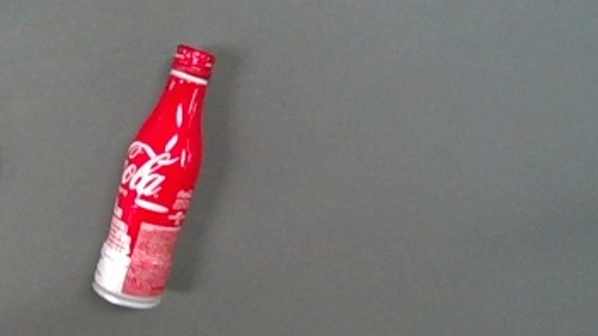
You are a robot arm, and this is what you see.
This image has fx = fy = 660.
Input: Give the true size of the bottle at [162, 162] along its longest axis. I need it in cm.
Output: The longest visible dimension of the bottle at [162, 162] is 18.5 centimeters.
Input: Can I get the width of the bottle at [162, 162] in cm?
Output: Width-wise, the bottle at [162, 162] comes in at 4.9 centimeters.
Input: What's the depth of the bottle at [162, 162] in this frame in cm?
Output: The camera is separated from the bottle at [162, 162] by 44.2 centimeters.
